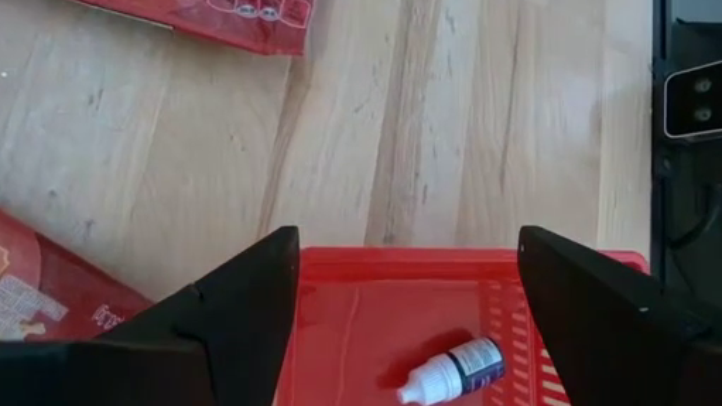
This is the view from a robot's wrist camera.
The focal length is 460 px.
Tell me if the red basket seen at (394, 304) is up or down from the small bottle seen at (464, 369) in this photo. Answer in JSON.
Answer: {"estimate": "up"}
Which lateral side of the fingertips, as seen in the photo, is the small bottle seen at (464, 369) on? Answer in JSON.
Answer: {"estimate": "right"}
